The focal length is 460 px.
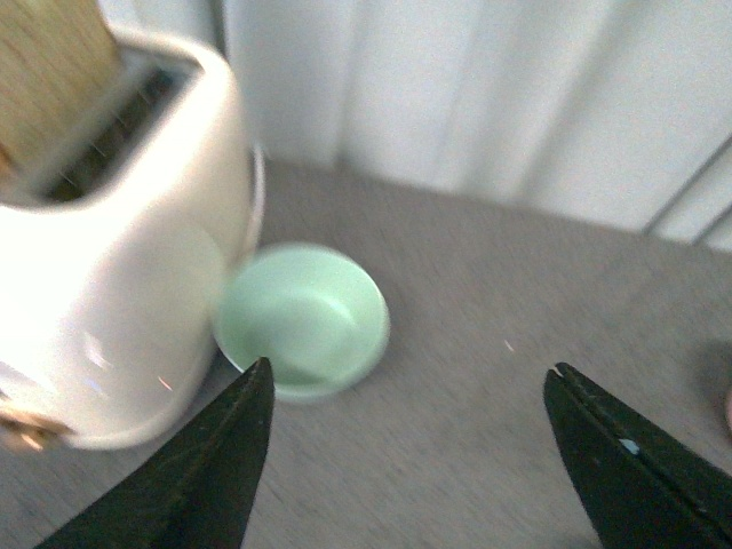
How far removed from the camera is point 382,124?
437mm

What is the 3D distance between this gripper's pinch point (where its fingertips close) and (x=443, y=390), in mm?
269

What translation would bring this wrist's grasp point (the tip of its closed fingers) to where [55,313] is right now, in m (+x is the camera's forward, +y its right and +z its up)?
(0.070, -0.126, 0.009)

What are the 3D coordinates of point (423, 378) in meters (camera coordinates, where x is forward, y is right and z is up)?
(0.361, 0.046, -0.077)

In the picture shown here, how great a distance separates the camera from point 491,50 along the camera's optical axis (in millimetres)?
365

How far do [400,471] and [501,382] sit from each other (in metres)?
0.12

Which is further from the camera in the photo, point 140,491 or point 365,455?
point 365,455

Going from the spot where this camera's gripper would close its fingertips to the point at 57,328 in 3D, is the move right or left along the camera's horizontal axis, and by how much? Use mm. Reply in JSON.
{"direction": "left", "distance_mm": 128}

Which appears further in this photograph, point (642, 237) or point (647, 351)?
point (642, 237)

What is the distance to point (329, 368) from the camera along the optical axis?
0.34 meters

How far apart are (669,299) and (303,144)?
1.364 ft

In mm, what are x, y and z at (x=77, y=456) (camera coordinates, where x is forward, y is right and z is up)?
(282, -180, -110)

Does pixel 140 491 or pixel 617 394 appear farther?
pixel 617 394

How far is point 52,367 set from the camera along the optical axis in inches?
7.45

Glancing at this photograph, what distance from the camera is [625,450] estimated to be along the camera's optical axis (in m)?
0.07

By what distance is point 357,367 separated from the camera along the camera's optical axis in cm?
31.1

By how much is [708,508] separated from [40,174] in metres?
0.26

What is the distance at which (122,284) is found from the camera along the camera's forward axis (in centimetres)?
19.5

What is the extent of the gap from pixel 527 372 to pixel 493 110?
23.2 centimetres

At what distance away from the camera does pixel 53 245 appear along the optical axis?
0.17 meters

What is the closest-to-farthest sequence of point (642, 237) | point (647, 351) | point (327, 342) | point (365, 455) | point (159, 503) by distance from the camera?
point (159, 503), point (365, 455), point (327, 342), point (647, 351), point (642, 237)

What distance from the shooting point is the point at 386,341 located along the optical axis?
14.75 inches

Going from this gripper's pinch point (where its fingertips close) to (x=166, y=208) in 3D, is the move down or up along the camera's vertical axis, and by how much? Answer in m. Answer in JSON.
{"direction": "up", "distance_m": 0.056}

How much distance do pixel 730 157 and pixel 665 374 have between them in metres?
0.21

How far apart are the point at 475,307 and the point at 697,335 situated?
9.08 inches

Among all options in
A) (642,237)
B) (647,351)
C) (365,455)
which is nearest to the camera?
(365,455)

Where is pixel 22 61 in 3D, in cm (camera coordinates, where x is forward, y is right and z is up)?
(20.6, -15.6, 10.0)
